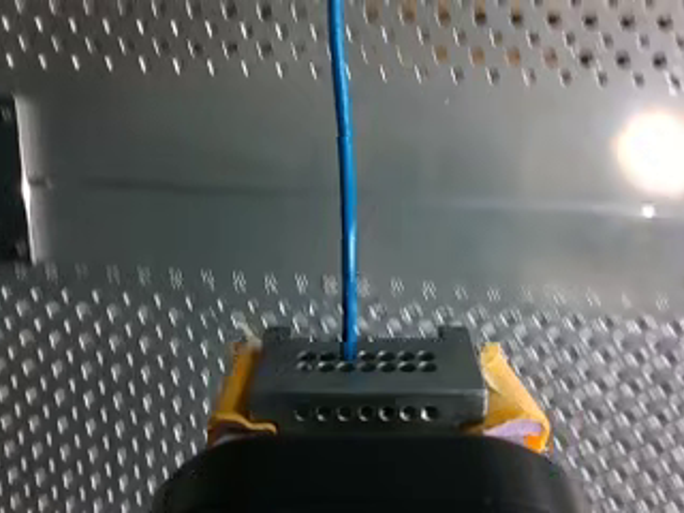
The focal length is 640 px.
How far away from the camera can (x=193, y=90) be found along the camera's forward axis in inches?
15.04

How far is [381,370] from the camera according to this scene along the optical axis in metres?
0.112

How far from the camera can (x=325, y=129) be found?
1.248 feet

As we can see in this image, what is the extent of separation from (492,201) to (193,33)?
199mm

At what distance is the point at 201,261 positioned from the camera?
40.6cm

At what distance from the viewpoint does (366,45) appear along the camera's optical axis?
368 mm

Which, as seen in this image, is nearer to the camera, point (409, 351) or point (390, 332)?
point (409, 351)

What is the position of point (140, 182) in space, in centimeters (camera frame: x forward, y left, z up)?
(39.8, 12.3, 4.5)

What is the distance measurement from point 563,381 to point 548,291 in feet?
0.199

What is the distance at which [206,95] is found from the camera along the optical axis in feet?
1.254

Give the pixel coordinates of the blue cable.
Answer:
(349, 214)

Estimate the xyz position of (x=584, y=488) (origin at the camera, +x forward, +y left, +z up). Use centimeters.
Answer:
(41.8, -16.0, -15.3)

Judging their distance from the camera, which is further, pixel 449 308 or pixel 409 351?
pixel 449 308

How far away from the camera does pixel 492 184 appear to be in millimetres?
380

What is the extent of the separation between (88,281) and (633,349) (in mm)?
345

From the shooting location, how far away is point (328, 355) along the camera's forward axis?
0.116 metres

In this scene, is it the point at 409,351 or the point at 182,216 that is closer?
the point at 409,351

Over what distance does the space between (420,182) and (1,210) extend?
0.258 m
